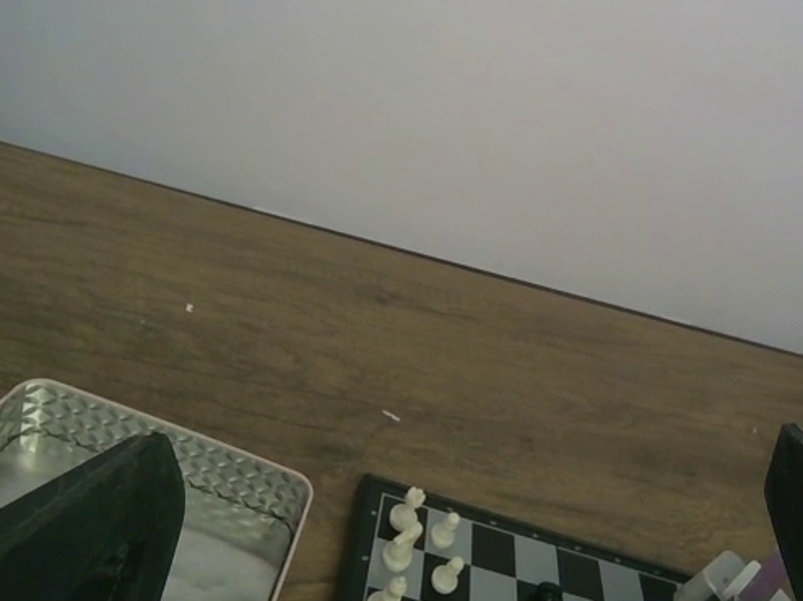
(1) what's the in-plane offset to the small checkered board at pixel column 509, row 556 from the tool tip's line
A) right: 2.4 cm / up: 29.3 cm
B) left: 2.4 cm / up: 29.3 cm
C) right: 2.4 cm / down: 29.3 cm
D) left: 2.4 cm / down: 29.3 cm
Solution: C
(2) How far to go forward till I'm level with the small checkered board?
A) 21.8 cm
B) 11.4 cm
Solution: A
